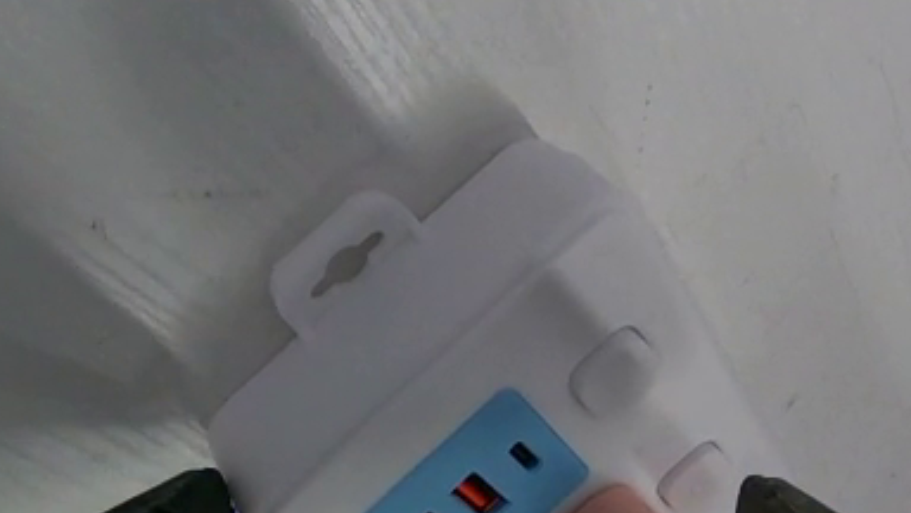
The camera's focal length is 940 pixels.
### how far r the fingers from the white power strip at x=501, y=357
23 mm.

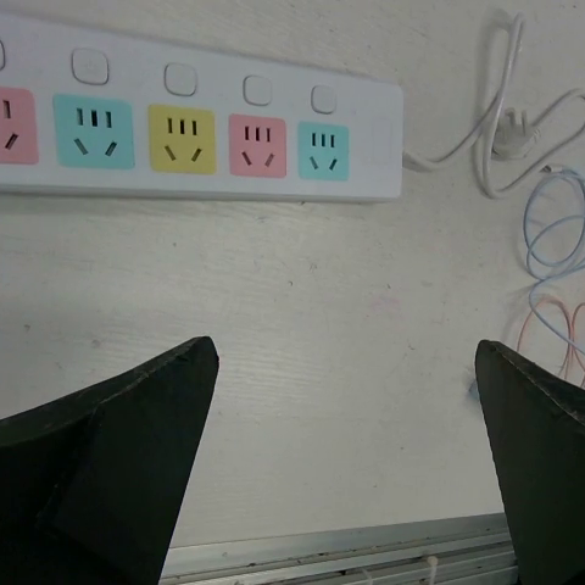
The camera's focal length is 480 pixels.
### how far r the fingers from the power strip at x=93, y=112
186 mm.

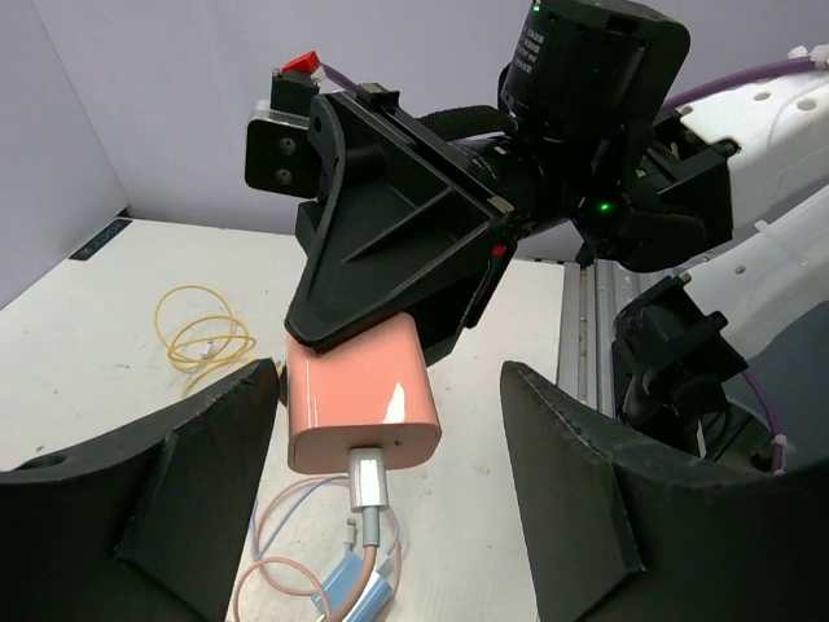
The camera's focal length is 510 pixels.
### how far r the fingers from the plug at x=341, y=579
284 mm.

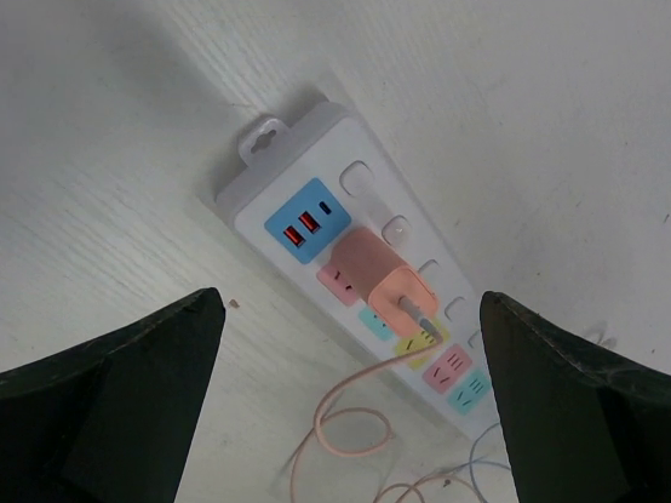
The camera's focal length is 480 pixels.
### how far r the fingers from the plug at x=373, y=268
72 mm.

